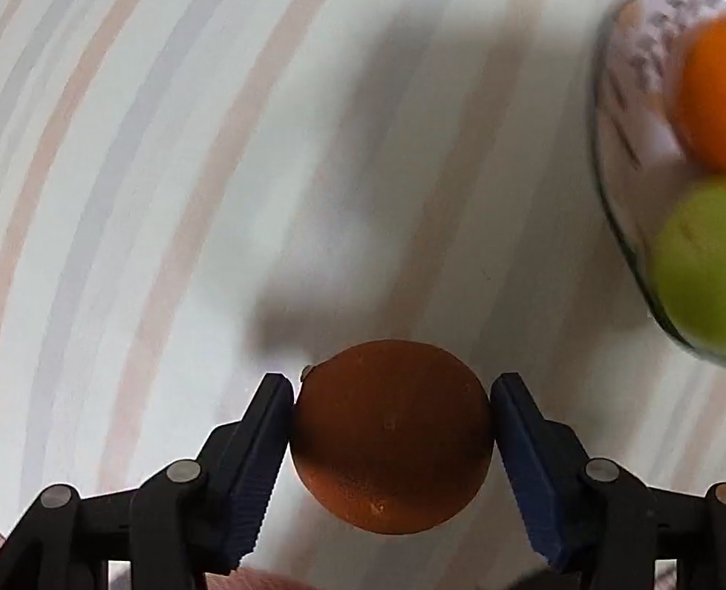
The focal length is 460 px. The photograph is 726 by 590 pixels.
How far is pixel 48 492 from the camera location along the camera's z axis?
0.219 ft

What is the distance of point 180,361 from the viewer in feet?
0.489

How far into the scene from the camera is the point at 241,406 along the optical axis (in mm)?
149

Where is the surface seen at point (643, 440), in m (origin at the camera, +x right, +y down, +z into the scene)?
(0.109, 0.060, 0.148)

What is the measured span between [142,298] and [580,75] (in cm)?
18.3

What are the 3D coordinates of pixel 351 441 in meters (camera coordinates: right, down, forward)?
(-0.003, 0.033, 0.098)

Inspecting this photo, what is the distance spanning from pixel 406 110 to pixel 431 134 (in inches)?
0.48

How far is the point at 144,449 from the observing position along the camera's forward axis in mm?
150

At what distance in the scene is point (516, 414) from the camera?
0.094 meters

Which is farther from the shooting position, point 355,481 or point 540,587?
point 540,587

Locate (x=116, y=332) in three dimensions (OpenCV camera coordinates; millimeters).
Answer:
(-90, 15, 149)

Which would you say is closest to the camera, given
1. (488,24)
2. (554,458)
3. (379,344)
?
(554,458)

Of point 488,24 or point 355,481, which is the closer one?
point 355,481

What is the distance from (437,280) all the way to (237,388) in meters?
0.077

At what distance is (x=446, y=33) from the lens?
0.146 m

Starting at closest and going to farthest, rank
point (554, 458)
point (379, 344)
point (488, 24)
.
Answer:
point (554, 458), point (379, 344), point (488, 24)

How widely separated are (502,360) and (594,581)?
10.3cm

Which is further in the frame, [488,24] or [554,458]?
[488,24]

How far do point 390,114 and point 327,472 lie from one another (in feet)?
0.375

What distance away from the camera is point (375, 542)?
0.150m

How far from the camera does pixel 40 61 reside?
14.7cm

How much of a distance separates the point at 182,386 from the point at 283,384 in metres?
0.060

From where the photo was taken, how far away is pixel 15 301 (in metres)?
0.149
